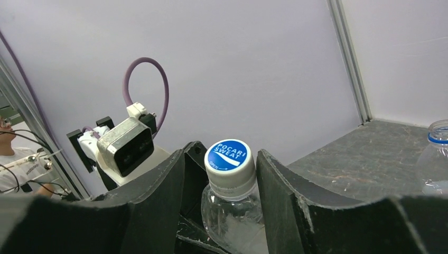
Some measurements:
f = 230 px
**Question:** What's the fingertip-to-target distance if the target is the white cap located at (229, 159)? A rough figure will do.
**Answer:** 2 centimetres

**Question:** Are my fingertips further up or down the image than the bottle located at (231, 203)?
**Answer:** up

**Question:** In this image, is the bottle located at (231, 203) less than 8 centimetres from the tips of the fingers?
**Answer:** yes

